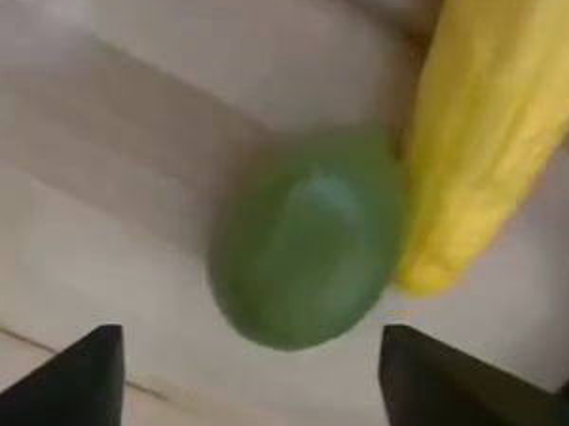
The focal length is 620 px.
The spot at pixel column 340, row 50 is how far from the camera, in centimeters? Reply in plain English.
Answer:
The estimated depth of the spot at pixel column 340, row 50 from the camera is 17.5 cm.
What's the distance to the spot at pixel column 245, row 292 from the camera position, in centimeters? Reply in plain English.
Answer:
The spot at pixel column 245, row 292 has a depth from the camera of 15.6 cm.
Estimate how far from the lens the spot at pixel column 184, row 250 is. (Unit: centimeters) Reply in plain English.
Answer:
The spot at pixel column 184, row 250 has a depth from the camera of 18.8 cm.
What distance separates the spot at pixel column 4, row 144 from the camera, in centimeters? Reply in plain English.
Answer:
From the viewpoint of this photo, the spot at pixel column 4, row 144 is 17.0 cm away.
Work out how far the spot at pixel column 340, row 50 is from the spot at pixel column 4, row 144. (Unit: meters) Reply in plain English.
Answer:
A straight line from the spot at pixel column 340, row 50 to the spot at pixel column 4, row 144 would be 0.098 m long.
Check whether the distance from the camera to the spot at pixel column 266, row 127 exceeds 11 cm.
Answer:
Yep.
